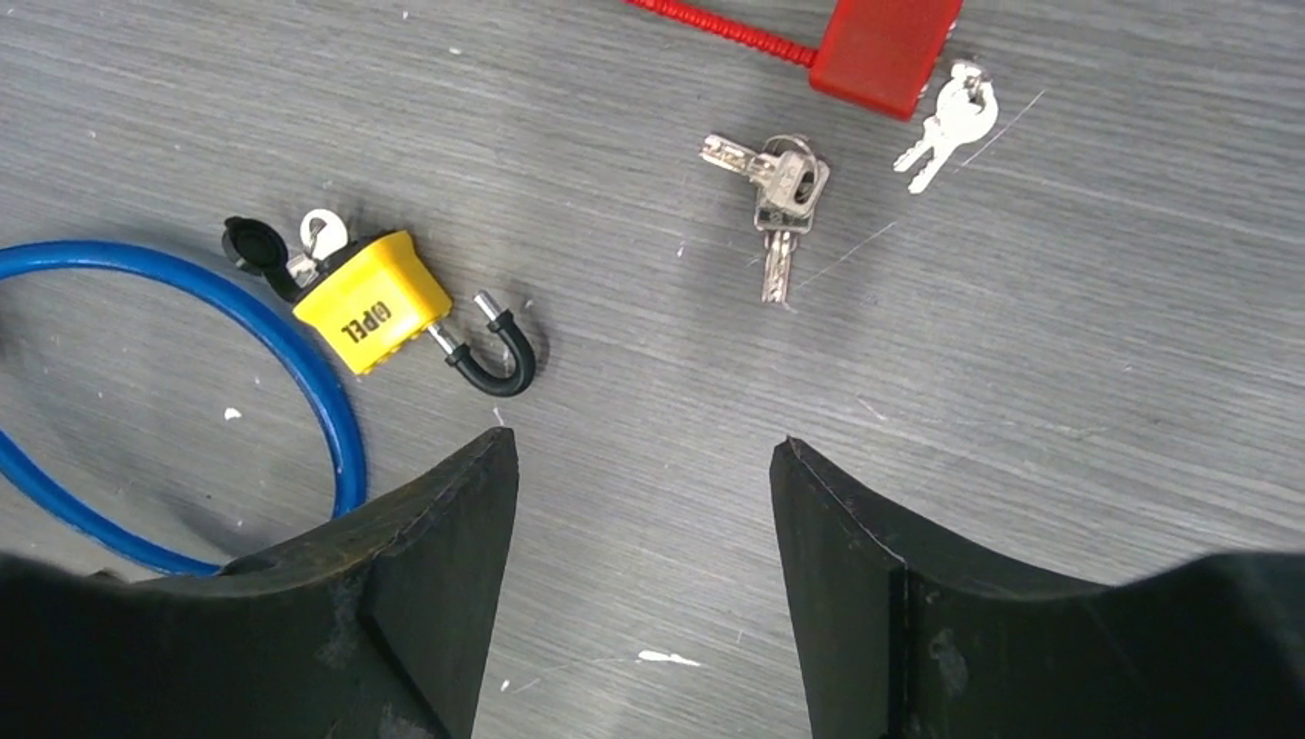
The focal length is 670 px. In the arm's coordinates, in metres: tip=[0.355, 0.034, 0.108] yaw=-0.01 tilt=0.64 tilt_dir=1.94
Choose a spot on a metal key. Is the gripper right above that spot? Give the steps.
Metal key: at (962, 122)
Spot straight below the gripper: (718, 342)
Gap right in the image: about 0.071 m
Gap up in the image: about 0.073 m
Image right, in the arm's axes = (cos(yaw), sin(yaw)) = (cos(-0.01), sin(-0.01)) = (1.000, -0.010)
Image up, in the arm's axes = (-sin(yaw), cos(yaw)) = (0.010, 1.000)
Move = gap right * image right + gap up * image up = 0.071 * (1.000, -0.010) + 0.073 * (0.010, 1.000) = (0.072, 0.072) m
Target = tip + move = (0.355, 0.034) + (0.072, 0.072) = (0.427, 0.106) m
Distance to move = sqrt(0.072^2 + 0.072^2) = 0.102 m
Lined up (within 0.02 m)? 0.102 >= 0.02, so no
